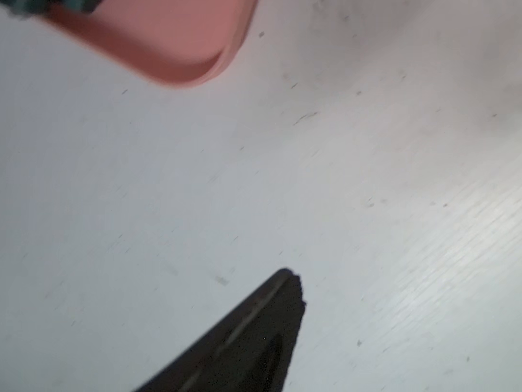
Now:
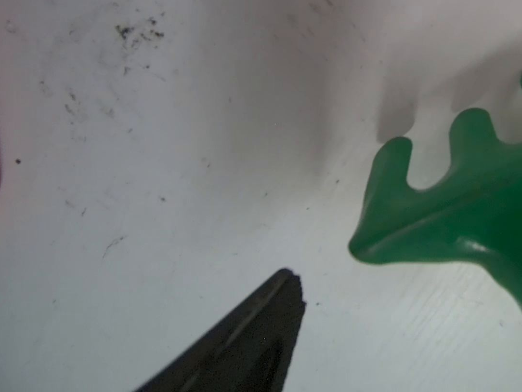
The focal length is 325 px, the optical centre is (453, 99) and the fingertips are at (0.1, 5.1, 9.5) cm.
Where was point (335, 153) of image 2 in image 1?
[498, 95]
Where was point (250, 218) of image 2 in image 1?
[418, 125]
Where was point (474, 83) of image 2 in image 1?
out of view
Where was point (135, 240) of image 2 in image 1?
[324, 118]
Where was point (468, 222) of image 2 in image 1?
out of view
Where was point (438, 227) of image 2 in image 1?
out of view
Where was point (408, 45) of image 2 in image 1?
out of view
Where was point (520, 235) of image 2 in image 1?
out of view
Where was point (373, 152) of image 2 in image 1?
out of view
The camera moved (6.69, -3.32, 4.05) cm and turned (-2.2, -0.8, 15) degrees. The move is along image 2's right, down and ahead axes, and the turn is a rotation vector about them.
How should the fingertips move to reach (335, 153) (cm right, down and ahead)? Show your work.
Same point in image 1: (498, 95)
Lens distortion: small
Without the rotation = (498, 95) rotated by (2.2, 0.8, -15) degrees = (498, 70)
Parallax in x = 498 - 335 = 163 px
Pixels from centre = 498 - 453 = 45 px
Depth = (focal length * move right - pixels from centre * move ahead) / parallax = (325 * 6.69 - 45 * 4.05) / 163 = (2174.25 - 182.25) / 163 = 1992 / 163 = 12.2 cm
Right of the camera = (x - centre x) * depth / focal length = (335 - 453) * 12.2 / 325 = -4.4 cm
Down from the camera = (y - centre y) * depth / focal length = (153 - 99) * 12.2 / 325 = 2.0 cm
Offset = (right, down, depth) - fingertips = (-4.4, 2.0, 12.2) - (0.1, 5.1, 9.5) = (-4.5, -3.1, 2.7) cm
If I closed now, would that point be between the fingertips? no
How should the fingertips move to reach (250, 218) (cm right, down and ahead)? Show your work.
Same point in image 1: (418, 125)
Lens distortion: small
Without the rotation = (418, 125) rotated by (2.2, 0.8, -15) degrees = (429, 120)
Parallax in x = 429 - 250 = 179 px
Pixels from centre = 429 - 453 = -24 px
Depth = (focal length * move right - pixels from centre * move ahead) / parallax = (325 * 6.69 - (-24) * 4.05) / 179 = (2174.25 - (-97.2)) / 179 = 2271.45 / 179 = 12.7 cm
Right of the camera: about -7.9 cm
Down from the camera: about 4.4 cm
Offset = (right, down, depth) - fingertips = (-7.9, 4.4, 12.7) - (0.1, 5.1, 9.5) = (-8.0, -0.7, 3.2) cm
If I closed now, would that point be between the fingertips? no
